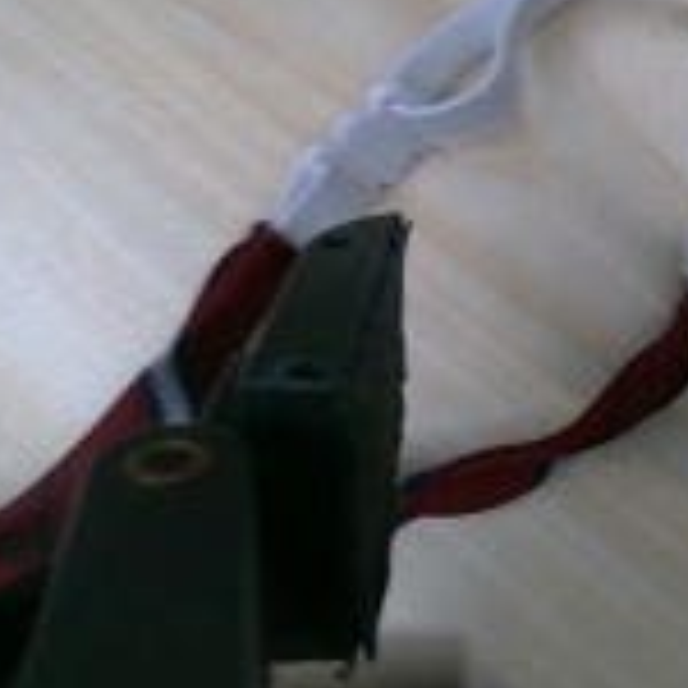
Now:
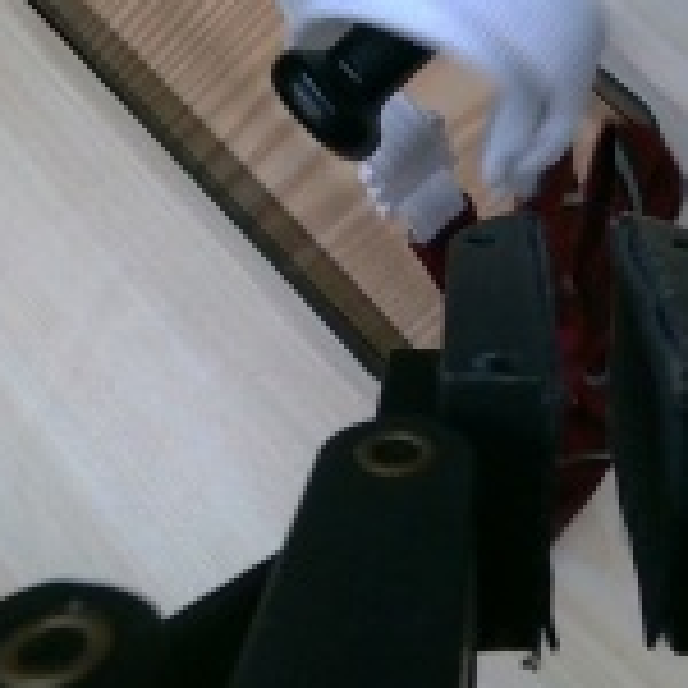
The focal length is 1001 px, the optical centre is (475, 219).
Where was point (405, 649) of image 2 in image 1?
on the gripper
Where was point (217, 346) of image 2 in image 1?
out of view
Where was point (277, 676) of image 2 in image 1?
on the gripper
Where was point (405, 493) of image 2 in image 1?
on the gripper
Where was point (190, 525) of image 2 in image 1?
out of view
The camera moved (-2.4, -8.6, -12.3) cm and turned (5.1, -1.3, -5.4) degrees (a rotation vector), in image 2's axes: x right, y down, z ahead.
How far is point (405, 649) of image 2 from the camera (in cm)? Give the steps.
In image 1: it moves with the camera, so can't triangulate
Depth ~ 5.2 cm
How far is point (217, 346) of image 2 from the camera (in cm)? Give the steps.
In image 1: out of view, so can't triangulate
Depth ~ 29.3 cm
